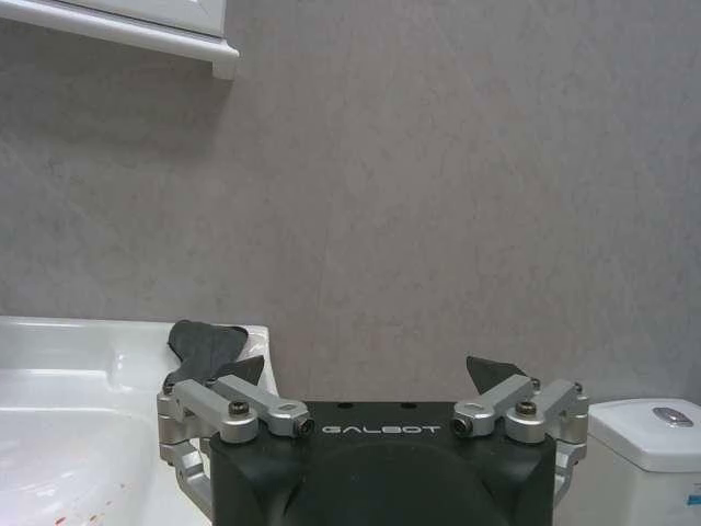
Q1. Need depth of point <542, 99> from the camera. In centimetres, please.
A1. 74.0 cm.

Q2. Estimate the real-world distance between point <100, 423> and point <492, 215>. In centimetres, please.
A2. 67.8 cm.

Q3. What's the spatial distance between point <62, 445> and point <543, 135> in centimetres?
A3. 85.8 cm.

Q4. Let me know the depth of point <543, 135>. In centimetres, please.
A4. 75.6 cm.

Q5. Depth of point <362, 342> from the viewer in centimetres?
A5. 75.2 cm.

